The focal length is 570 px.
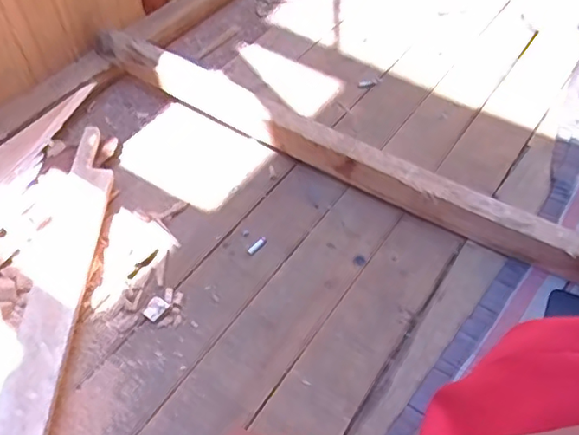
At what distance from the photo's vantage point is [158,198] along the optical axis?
0.776 m

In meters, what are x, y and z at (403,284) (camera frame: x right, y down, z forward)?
(0.138, 0.081, 0.680)

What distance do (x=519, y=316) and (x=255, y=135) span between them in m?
0.436

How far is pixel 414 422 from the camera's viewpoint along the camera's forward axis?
565 mm

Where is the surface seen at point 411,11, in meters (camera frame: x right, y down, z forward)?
(0.233, -0.392, 1.073)

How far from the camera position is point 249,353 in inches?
25.12

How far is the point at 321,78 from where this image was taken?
0.934 meters

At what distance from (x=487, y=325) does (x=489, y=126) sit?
1.118ft

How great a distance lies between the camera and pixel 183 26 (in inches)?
41.15

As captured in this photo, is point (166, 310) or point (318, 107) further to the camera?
point (318, 107)

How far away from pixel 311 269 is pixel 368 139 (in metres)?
0.263

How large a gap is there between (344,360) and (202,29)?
26.72 inches

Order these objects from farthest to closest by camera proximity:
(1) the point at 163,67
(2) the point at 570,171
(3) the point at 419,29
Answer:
(3) the point at 419,29, (1) the point at 163,67, (2) the point at 570,171

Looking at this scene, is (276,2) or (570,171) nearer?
(570,171)

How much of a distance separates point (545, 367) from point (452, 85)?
87.2 cm

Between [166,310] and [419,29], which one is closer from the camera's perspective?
[166,310]

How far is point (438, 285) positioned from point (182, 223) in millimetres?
336

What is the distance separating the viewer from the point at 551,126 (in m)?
0.835

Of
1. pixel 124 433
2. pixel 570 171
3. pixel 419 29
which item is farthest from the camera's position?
pixel 419 29

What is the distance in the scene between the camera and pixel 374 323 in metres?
0.652

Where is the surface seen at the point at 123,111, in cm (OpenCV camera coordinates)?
(-26.2, -16.7, 90.4)

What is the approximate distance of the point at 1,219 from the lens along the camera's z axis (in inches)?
28.55

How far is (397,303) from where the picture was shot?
66.5cm
